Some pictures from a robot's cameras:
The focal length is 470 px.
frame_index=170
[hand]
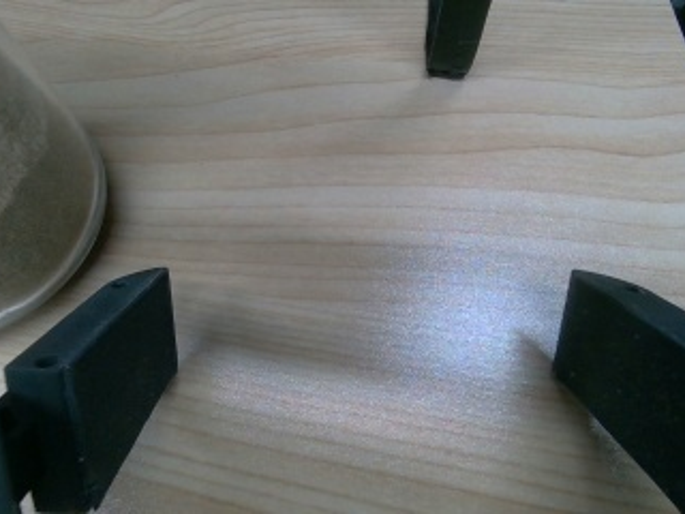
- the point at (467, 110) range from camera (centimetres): 7.6
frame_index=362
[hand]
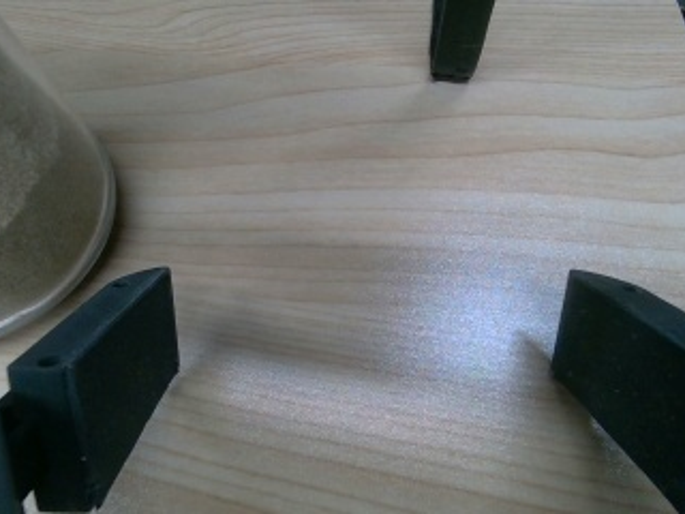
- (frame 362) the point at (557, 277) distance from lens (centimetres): 6.2
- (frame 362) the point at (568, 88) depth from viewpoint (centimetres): 7.9
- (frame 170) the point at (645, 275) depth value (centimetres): 6.2
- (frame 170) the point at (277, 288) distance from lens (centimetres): 6.1
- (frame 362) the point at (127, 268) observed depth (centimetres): 6.3
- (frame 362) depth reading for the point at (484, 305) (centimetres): 6.0
